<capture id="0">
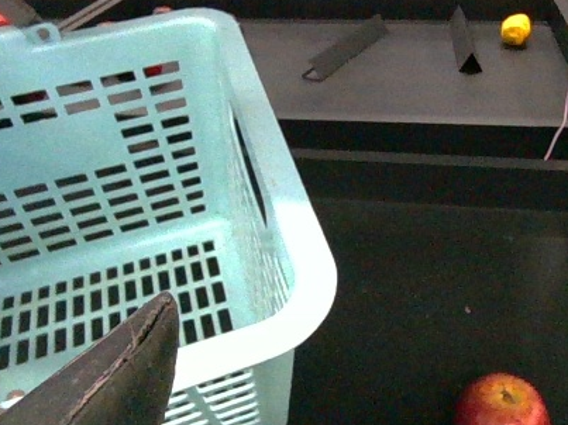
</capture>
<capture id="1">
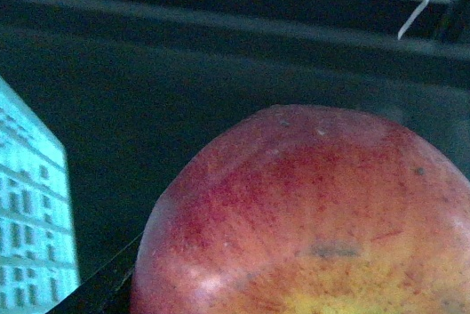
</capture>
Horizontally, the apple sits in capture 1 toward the right.
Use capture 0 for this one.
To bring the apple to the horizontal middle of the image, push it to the left.
